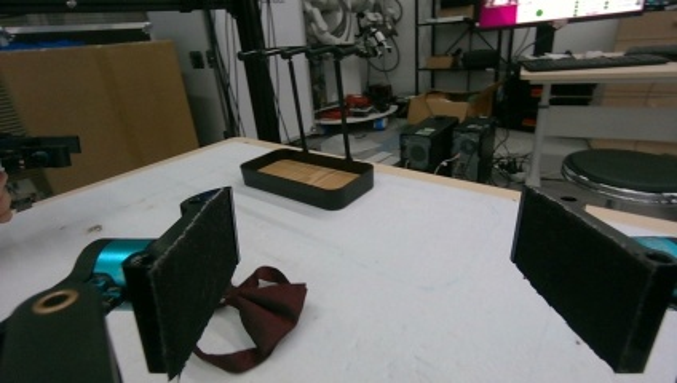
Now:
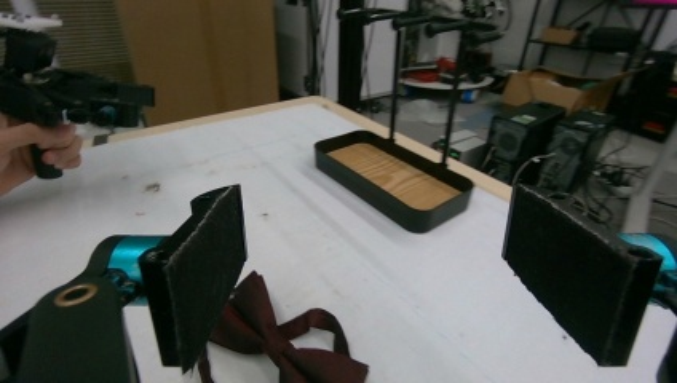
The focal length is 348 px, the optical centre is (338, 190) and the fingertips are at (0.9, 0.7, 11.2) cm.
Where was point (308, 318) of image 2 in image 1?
[257, 275]
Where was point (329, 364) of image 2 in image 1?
[276, 291]
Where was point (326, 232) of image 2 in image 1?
[262, 224]
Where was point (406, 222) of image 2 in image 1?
[324, 203]
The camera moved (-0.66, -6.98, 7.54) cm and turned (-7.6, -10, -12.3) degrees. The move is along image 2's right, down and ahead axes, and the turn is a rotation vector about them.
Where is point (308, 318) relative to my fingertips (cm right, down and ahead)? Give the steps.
Same point in image 1: (257, 275)
Lens distortion: small
Corrected for the turn = (257, 275) rotated by (7.6, 10, 12.3) degrees = (309, 214)
Disparity in y = 214 − 318 = -104 px
Pixels from centre = 214 − 190 = 24 px
Depth = (focal length × move down − pixels from centre × move ahead) ÷ disparity = (348 × (-6.98) − 24 × 7.54) ÷ (-104) = (-2429.04 − 180.96) ÷ (-104) = -2610 ÷ (-104) = 25.1 cm
Right of the camera = (x − centre x) × depth ÷ focal length = (308 − 338) × 25.1 ÷ 348 = -2.2 cm
Down from the camera = (y − centre y) × depth ÷ focal length = (318 − 190) × 25.1 ÷ 348 = 9.2 cm
Offset = (right, down, depth) − fingertips = (-2.2, 9.2, 25.1) − (0.9, 0.7, 11.2) = (-3.1, 8.5, 13.9) cm
Between the fingers? no
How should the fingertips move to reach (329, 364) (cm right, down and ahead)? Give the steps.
Same point in image 1: (276, 291)
Lens distortion: small
Corrected for the turn = (276, 291) rotated by (7.6, 10, 12.3) degrees = (324, 233)
Disparity in y = 233 − 364 = -131 px
Pixels from centre = 233 − 190 = 43 px
Depth = (focal length × move down − pixels from centre × move ahead) ÷ disparity = (348 × (-6.98) − 43 × 7.54) ÷ (-131) = (-2429.04 − 324.22) ÷ (-131) = -2753.26 ÷ (-131) = 21.0 cm
Right of the camera = (x − centre x) × depth ÷ focal length = (329 − 338) × 21.0 ÷ 348 = -0.5 cm
Down from the camera = (y − centre y) × depth ÷ focal length = (364 − 190) × 21.0 ÷ 348 = 10.5 cm
Offset = (right, down, depth) − fingertips = (-0.5, 10.5, 21.0) − (0.9, 0.7, 11.2) = (-1.4, 9.8, 9.8) cm
Between the fingers? no
